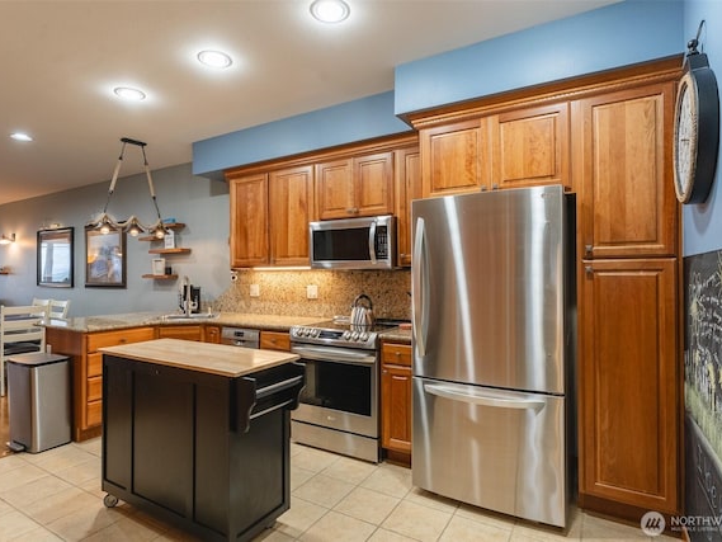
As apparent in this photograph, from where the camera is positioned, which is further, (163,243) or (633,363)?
(163,243)

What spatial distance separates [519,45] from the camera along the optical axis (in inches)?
93.1

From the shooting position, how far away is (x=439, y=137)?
268 cm

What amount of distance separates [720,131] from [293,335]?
8.80ft

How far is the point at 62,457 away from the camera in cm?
301

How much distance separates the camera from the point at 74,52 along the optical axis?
247cm

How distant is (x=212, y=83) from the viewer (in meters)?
2.93

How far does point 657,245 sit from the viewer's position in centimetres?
212

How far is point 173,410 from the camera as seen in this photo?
6.72ft

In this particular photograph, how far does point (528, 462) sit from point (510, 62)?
7.12 feet

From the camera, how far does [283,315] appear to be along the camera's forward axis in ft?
13.7

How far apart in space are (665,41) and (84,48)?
3.12 meters

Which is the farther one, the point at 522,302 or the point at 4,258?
the point at 4,258

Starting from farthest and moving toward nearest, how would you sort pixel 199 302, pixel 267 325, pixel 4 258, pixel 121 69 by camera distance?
pixel 4 258 > pixel 199 302 > pixel 267 325 > pixel 121 69

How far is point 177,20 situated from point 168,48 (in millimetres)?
316

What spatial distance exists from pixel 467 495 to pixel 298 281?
8.01 ft

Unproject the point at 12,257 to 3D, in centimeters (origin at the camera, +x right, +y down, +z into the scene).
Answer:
(-622, -25, 734)

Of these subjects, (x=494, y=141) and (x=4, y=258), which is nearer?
(x=494, y=141)

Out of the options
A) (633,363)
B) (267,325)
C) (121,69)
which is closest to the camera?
(633,363)

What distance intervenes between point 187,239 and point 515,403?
407cm

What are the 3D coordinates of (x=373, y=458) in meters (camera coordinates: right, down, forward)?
(0.09, 1.31, 2.94)

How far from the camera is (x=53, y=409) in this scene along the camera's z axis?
3.19m

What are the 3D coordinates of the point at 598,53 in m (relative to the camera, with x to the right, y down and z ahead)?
(1.21, -1.10, 2.17)
